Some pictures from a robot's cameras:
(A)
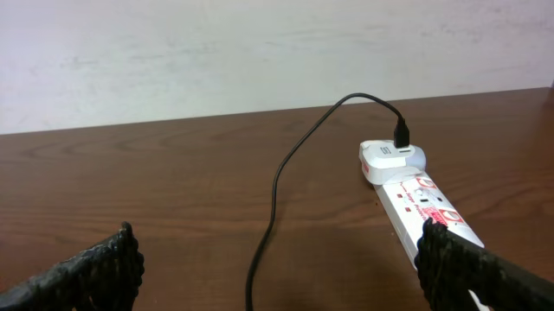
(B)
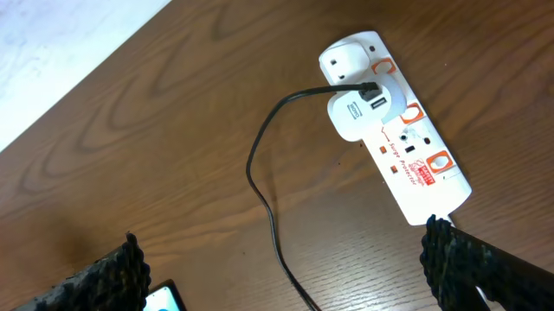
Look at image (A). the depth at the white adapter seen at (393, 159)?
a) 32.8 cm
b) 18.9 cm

a

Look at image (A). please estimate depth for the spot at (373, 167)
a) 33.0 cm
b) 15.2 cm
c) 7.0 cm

a

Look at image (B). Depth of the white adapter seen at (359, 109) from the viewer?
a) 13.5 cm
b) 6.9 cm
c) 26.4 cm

c

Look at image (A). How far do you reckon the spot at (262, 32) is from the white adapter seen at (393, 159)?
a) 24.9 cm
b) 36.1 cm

b

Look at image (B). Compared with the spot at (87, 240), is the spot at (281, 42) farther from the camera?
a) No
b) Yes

a

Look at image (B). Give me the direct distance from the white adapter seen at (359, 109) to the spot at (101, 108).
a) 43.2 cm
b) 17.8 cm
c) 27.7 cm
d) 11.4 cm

a

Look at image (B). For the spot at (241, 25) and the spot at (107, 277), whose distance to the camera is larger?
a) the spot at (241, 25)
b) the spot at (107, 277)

a

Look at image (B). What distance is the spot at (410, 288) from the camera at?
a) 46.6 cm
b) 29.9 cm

b

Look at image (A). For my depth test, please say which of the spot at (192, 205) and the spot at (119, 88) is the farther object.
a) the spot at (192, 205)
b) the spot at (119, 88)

b

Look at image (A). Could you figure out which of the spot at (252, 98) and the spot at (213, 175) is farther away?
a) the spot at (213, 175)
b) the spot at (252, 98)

b

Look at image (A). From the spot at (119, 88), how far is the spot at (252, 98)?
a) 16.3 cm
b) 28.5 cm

b

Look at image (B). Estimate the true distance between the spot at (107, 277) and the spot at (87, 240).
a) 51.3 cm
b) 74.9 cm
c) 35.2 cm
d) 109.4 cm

a

